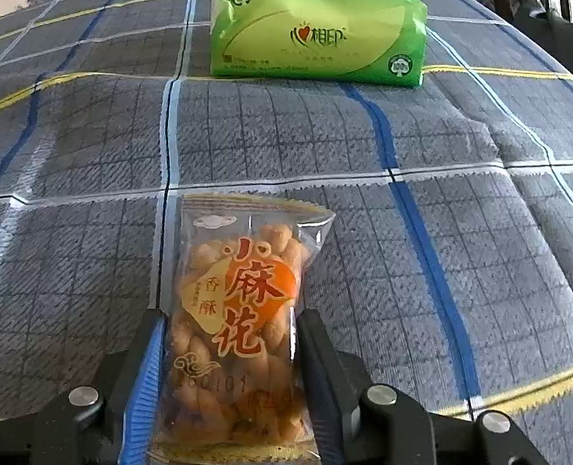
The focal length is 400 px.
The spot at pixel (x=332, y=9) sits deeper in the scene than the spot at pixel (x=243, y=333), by 12.7 centimeters.
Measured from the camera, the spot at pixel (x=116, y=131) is 20.7 centimeters away.
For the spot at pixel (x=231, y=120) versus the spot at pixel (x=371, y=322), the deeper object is the spot at pixel (x=231, y=120).
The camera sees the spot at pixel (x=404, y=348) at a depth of 14.4 centimeters.
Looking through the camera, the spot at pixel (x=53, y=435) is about 5.9 centimeters away.
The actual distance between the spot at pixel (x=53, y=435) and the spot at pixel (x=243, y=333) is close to 5.7 centimeters.
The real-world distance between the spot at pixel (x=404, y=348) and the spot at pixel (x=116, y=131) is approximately 18.3 centimeters.
